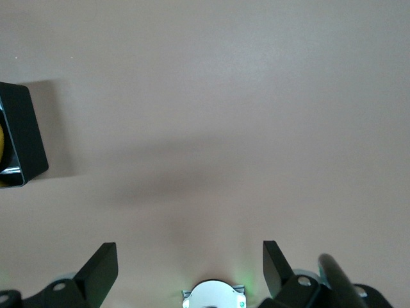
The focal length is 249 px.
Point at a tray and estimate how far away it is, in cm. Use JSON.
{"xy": [22, 135], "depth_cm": 56.8}
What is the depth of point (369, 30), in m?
0.551
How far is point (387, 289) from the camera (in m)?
0.698
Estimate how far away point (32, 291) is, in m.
0.756
